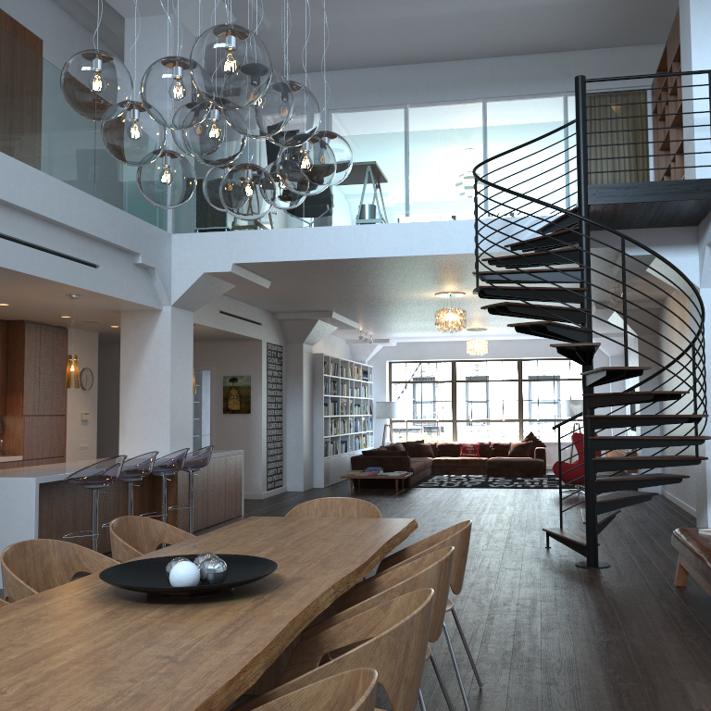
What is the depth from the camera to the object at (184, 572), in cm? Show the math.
Edge pixels: (169, 574), (200, 574)
True span across the line of sight ≈ 10.4 cm
Span in the image = 200 − 169 = 31 px
Focal length ≈ 820 px
Distance = focal length × true span ÷ span in the image = 820 × 10.4 ÷ 31 = 275.1 cm
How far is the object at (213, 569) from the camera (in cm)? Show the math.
Edge pixels: (212, 554), (212, 584)
True span across the line of sight ≈ 10.4 cm
Span in the image = 584 − 554 = 30 px
Distance = focal length × true span ÷ span in the image = 820 × 10.4 ÷ 30 = 284.3 cm
